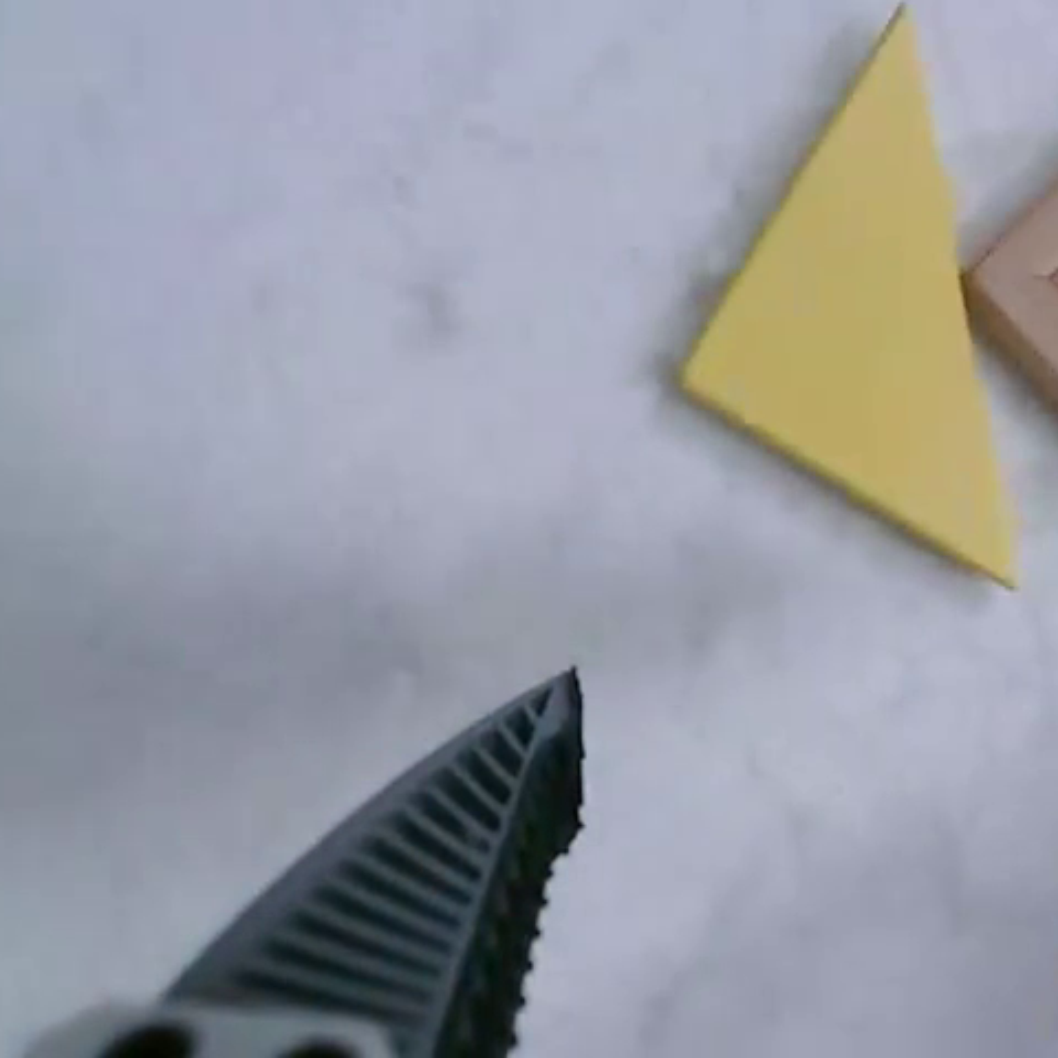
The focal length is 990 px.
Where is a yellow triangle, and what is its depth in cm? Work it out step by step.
Position in the image: (871, 329)
Edges: (691, 344), (962, 295)
Size in the image = sqrt((962 - 691)**2 + (344 - 295)**2) = 275 px
Physical size ~ 4.7 cm
Depth = focal length * physical size / size in the image = 990 * 4.7 / 275 = 16.9 cm
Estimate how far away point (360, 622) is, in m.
0.172
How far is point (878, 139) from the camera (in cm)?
16.6
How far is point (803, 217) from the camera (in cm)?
16.7
